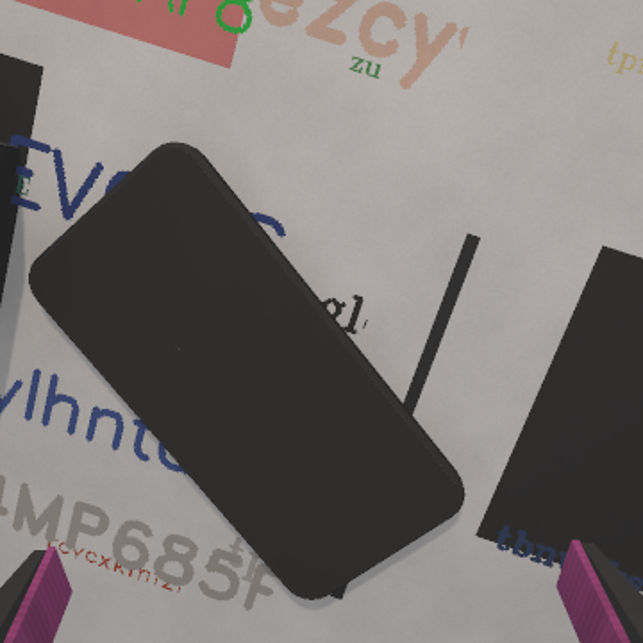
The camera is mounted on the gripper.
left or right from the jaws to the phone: Left
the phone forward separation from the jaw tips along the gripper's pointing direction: 0.073m
